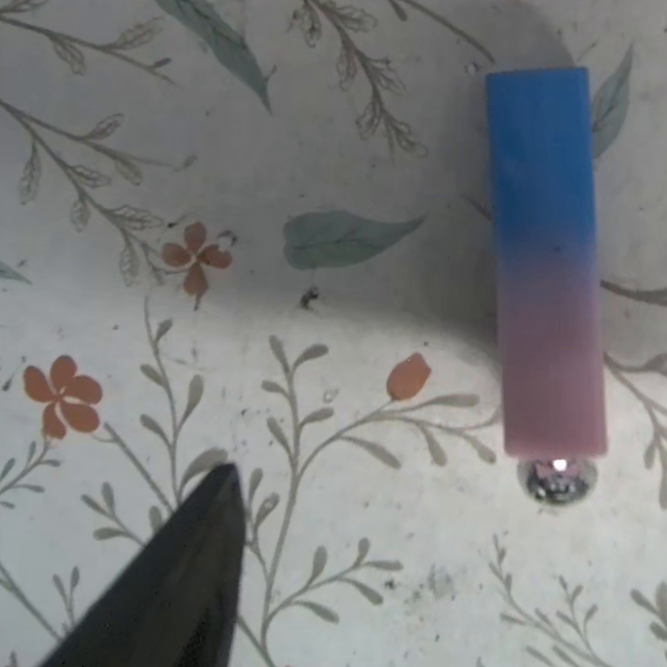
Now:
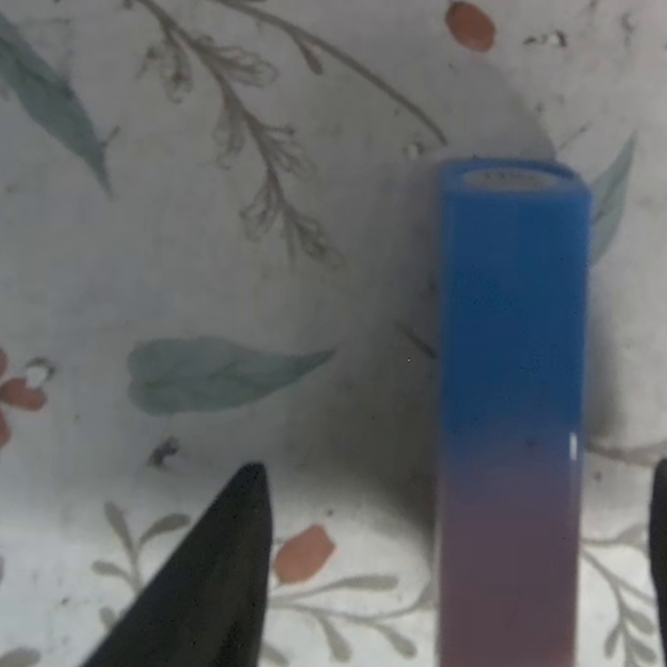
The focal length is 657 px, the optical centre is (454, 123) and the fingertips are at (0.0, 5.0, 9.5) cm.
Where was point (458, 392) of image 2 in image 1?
[506, 228]
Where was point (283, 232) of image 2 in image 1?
[384, 133]
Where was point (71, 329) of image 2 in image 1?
[247, 209]
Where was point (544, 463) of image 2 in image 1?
[569, 265]
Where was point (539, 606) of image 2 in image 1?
[574, 386]
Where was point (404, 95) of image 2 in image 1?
[462, 30]
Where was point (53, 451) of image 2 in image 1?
[235, 297]
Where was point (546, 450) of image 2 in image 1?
[570, 254]
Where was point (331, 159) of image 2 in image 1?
[414, 79]
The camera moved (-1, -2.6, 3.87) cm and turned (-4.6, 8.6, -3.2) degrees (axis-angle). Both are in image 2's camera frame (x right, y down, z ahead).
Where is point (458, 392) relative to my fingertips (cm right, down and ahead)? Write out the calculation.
Same point in image 1: (506, 228)
Lens distortion: small
With the camera's turn undone = (506, 228) rotated by (4.6, -8.6, 3.2) degrees = (403, 174)
Disparity in y = 174 - 392 = -218 px
Pixels from centre = 174 - 123 = 51 px
Depth = (focal length * move down - pixels from centre * move ahead) / disparity = (657 * (-2.6) - 51 * 3.87) / (-218) = (-1708.2 - 197.37) / (-218) = -1905.57 / (-218) = 8.7 cm
Right of the camera: about 0.1 cm
Down from the camera: about 3.4 cm
From the fingertips = (right, down, depth) - fingertips = (0.1, 3.4, 8.7) - (0.0, 5.0, 9.5) = (0.1, -1.6, -0.8) cm
Between the fingers? no
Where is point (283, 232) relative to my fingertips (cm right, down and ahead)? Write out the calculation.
Same point in image 1: (384, 133)
Lens distortion: small
With the camera's turn undone = (384, 133) rotated by (4.6, -8.6, 3.2) degrees = (283, 73)
Disparity in y = 73 - 232 = -159 px
Pixels from centre = 73 - 123 = -50 px
Depth = (focal length * move down - pixels from centre * move ahead) / disparity = (657 * (-2.6) - (-50) * 3.87) / (-159) = (-1708.2 - (-193.5)) / (-159) = -1514.7 / (-159) = 9.5 cm
Right of the camera = (x - centre x) * depth / focal length = (283 - 454) * 9.5 / 657 = -2.5 cm
Down from the camera = (y - centre y) * depth / focal length = (232 - 123) * 9.5 / 657 = 1.6 cm
From the fingertips = (right, down, depth) - fingertips = (-2.5, 1.6, 9.5) - (0.0, 5.0, 9.5) = (-2.5, -3.4, 0.0) cm
Between the fingers? no
